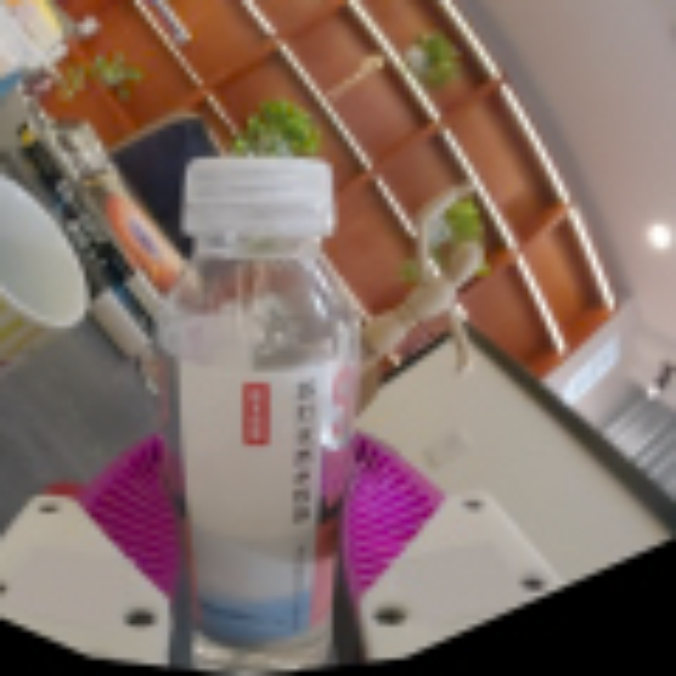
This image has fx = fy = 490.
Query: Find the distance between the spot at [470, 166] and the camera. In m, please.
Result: That's 2.43 m.
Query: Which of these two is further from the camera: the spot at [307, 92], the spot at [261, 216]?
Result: It's the spot at [307, 92].
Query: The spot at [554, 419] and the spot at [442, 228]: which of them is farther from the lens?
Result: I think the spot at [442, 228].
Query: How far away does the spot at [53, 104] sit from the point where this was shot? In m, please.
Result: Its depth is about 2.03 m.
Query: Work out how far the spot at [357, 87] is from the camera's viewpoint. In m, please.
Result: The camera is 2.27 m from the spot at [357, 87].
